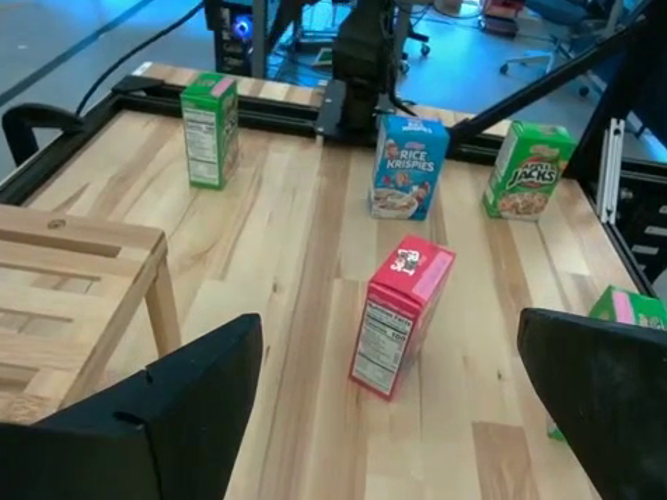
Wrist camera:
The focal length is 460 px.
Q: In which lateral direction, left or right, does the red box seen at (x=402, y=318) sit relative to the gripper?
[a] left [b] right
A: b
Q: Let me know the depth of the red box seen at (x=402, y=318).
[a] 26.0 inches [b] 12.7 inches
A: b
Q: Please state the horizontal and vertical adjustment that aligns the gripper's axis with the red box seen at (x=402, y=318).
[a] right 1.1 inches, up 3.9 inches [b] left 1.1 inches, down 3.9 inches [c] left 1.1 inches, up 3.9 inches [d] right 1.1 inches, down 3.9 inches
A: d
